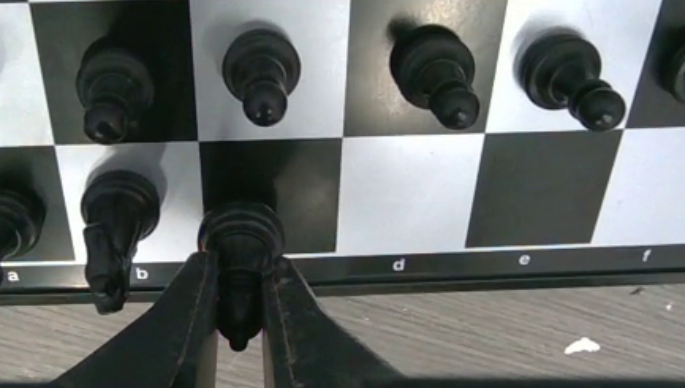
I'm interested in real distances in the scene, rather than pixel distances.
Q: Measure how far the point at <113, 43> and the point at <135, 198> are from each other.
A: 3.4 centimeters
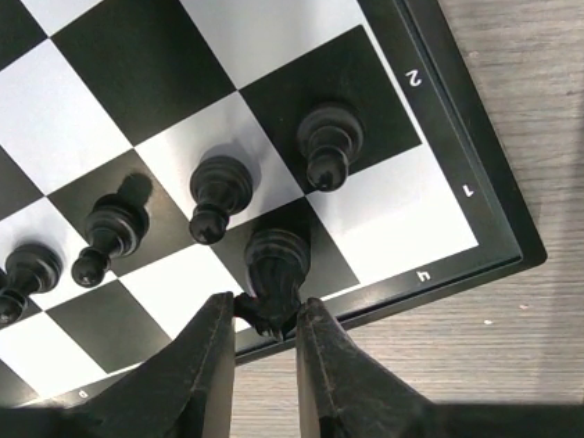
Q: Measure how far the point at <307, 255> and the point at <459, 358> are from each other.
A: 7.7 centimeters
